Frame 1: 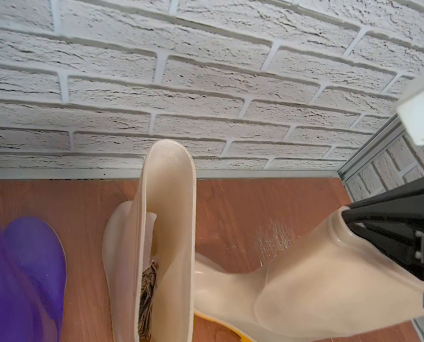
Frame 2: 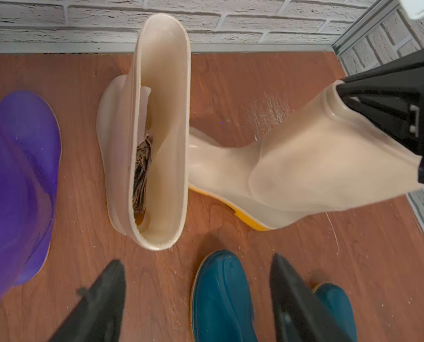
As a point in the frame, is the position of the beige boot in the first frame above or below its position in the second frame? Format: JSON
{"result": "below"}
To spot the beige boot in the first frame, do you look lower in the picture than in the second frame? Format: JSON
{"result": "yes"}
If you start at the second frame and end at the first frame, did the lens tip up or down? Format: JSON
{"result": "up"}
